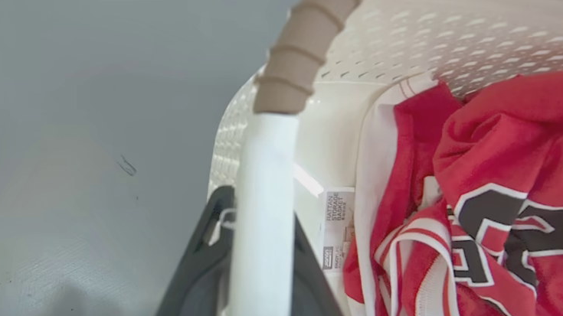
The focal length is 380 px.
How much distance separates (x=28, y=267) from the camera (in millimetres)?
360

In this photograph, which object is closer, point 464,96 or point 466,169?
point 466,169

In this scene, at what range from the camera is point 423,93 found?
7.65 inches

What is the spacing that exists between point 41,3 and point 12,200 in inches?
7.84

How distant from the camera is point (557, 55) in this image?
166 mm

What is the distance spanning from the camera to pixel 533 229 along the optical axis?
0.573ft

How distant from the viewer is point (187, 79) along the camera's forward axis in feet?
1.334

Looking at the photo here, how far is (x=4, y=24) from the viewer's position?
33.0 centimetres

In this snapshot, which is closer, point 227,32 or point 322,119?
point 322,119

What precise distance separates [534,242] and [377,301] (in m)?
0.081

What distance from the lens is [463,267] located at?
17.8 centimetres

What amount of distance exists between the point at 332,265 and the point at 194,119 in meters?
0.252

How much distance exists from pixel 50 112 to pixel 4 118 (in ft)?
0.140

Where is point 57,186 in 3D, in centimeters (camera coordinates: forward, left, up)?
(36.4, 23.4, -2.9)

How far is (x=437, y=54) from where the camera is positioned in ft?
0.552

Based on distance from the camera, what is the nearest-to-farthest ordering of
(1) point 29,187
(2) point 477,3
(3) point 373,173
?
1. (2) point 477,3
2. (3) point 373,173
3. (1) point 29,187

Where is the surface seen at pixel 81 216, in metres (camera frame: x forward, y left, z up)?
(0.378, 0.216, -0.062)

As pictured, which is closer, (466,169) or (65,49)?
(466,169)

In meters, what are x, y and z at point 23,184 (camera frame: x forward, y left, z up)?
(0.350, 0.264, -0.027)

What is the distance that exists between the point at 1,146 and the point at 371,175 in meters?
0.351

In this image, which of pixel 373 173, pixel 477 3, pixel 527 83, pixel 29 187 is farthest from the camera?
pixel 29 187

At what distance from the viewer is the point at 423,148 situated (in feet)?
0.676

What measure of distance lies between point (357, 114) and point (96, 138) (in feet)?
0.941
